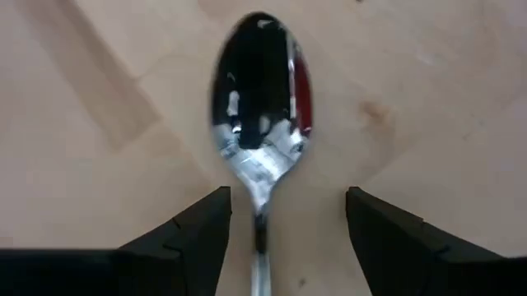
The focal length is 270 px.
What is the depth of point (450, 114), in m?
0.11
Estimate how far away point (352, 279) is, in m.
0.11
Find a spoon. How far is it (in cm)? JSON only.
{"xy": [263, 107], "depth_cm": 10.2}
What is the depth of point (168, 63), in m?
0.12
